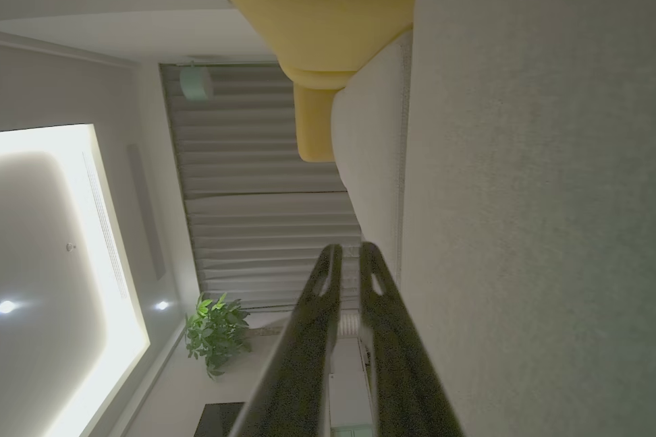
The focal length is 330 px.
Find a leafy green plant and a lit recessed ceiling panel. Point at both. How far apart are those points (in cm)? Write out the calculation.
Leafy green plant: pixel (214, 332), depth ≈ 343.2 cm
Lit recessed ceiling panel: pixel (16, 261), depth ≈ 199.6 cm
Gap across the image ≈ 111.1 cm
Depth gap = 343.2 - 199.6 = 143.6 cm
Straight-line distance = √(gap across the image² + depth gap²) = √(111.1² + 143.6²) = 181.6 cm
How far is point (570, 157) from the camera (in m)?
0.14
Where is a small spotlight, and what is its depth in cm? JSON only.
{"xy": [5, 306], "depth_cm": 191.2}
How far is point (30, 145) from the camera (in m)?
2.12
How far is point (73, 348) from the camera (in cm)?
242.8
